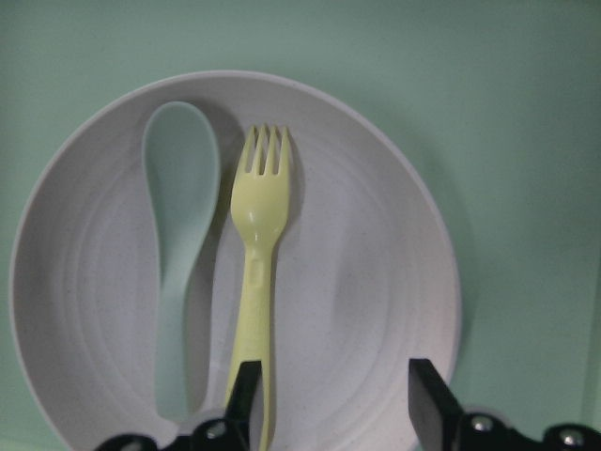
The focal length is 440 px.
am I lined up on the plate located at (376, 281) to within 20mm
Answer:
No.
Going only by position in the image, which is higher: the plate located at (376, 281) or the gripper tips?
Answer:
The plate located at (376, 281) is higher in the image.
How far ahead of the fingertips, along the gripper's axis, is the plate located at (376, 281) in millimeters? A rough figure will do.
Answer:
That'd be 44mm.
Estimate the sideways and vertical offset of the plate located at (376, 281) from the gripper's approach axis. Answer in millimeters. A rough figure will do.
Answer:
Move the gripper 22mm to the right and 28mm up.
